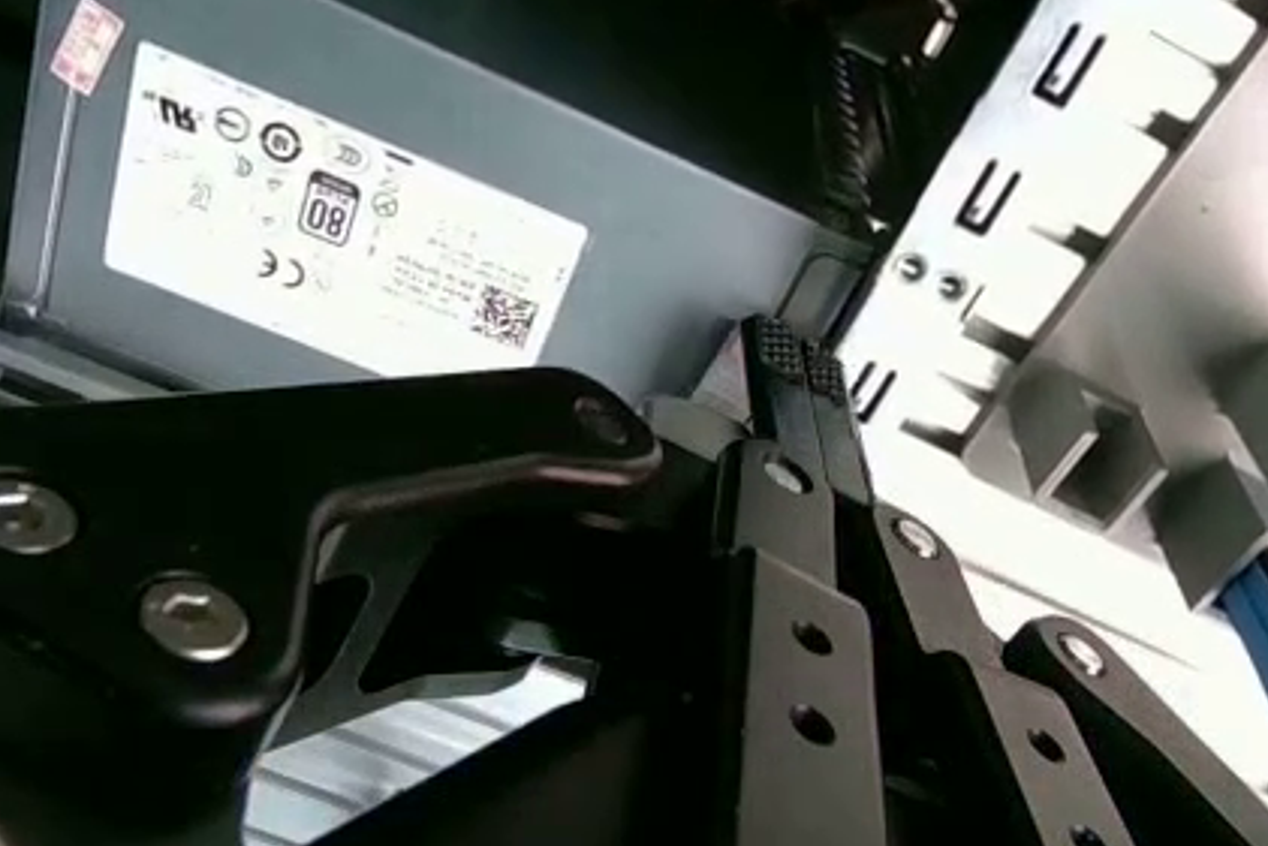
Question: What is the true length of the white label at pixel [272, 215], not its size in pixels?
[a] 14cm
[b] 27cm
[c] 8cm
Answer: c

